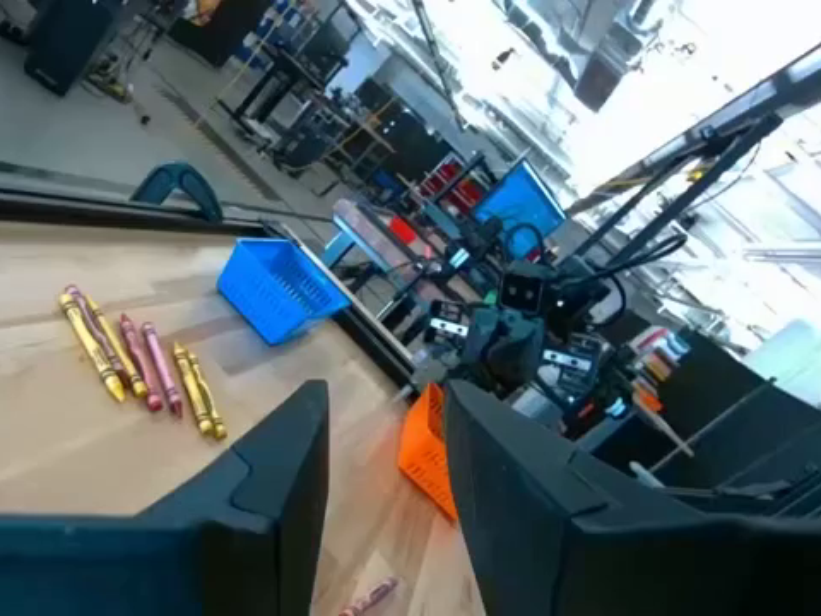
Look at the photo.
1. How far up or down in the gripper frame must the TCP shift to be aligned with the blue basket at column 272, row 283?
Move the gripper 10.4 cm down.
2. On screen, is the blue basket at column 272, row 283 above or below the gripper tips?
In the camera image, the blue basket at column 272, row 283 is above the gripper tips.
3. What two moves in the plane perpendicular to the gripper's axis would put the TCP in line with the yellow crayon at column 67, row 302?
Shift 19.9 cm left and 6.6 cm down.
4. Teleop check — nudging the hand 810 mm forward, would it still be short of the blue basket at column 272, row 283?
no
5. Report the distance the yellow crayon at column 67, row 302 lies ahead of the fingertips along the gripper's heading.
25.9 cm.
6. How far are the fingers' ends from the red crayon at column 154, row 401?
Close to 29.1 cm.
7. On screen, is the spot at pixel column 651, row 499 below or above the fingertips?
In the picture, the spot at pixel column 651, row 499 is below the fingertips.
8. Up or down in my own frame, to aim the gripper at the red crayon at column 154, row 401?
Move down.
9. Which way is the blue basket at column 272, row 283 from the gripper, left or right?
It's left for the blue basket at column 272, row 283.
